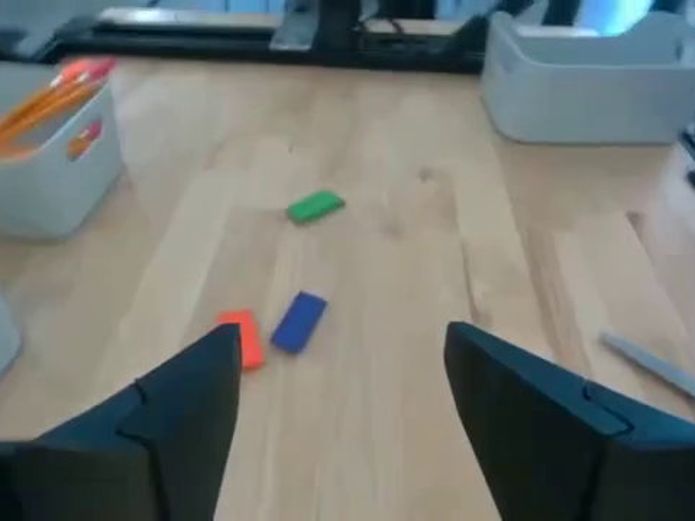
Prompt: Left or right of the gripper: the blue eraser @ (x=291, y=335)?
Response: It's left for the blue eraser @ (x=291, y=335).

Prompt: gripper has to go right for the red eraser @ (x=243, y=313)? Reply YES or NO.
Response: NO

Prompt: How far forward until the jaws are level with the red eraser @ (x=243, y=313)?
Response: It's 19 centimeters.

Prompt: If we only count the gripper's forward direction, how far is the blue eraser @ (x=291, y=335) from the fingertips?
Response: It's 17 centimeters.

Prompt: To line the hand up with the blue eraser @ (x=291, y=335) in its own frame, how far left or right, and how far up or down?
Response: It's 2 centimeters left and 9 centimeters down.

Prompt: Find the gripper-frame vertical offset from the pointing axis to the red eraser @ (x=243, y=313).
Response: It's 8 centimeters down.

